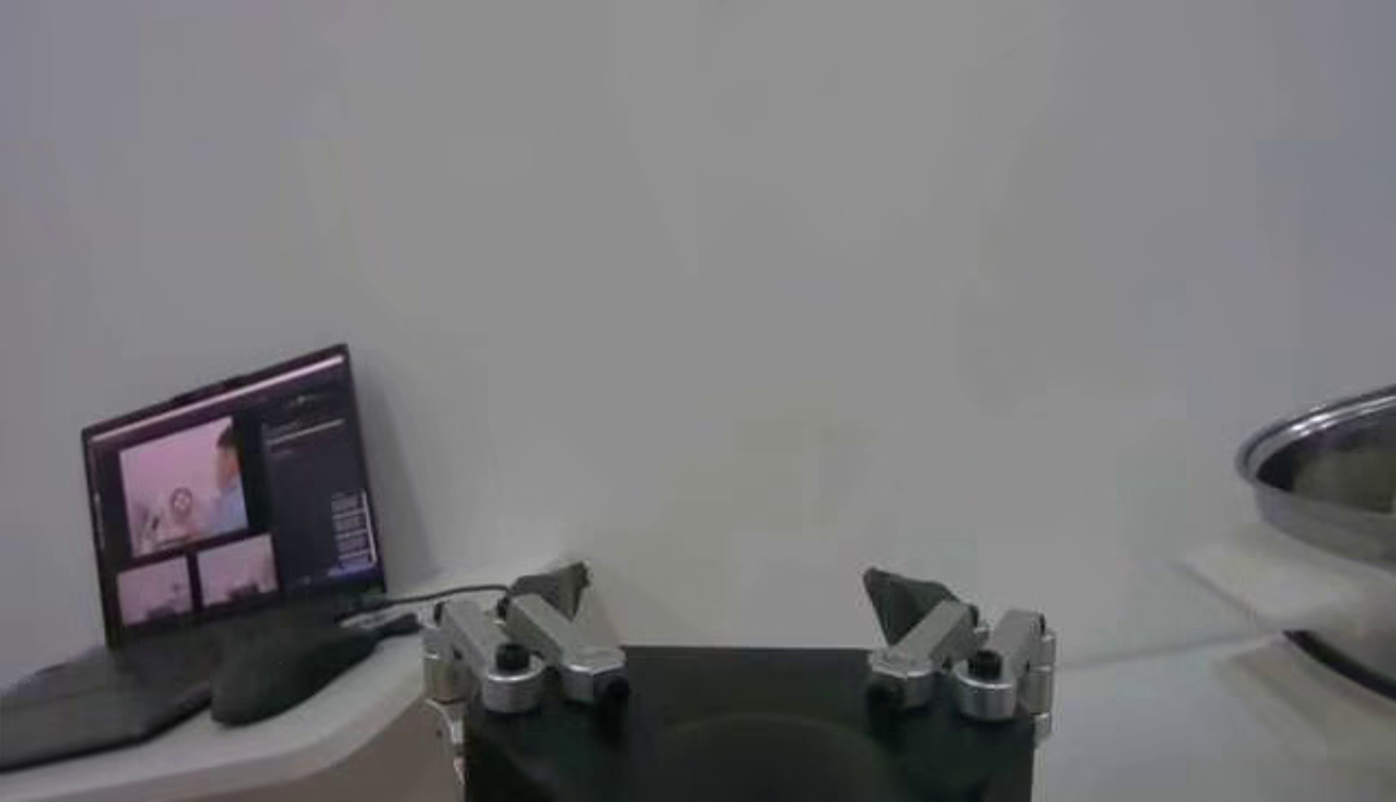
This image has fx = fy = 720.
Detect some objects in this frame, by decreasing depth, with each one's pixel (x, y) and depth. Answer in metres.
- black laptop: [230, 515]; 0.757 m
- black computer mouse: [265, 681]; 0.444 m
- silver metal pot: [1325, 476]; 0.372 m

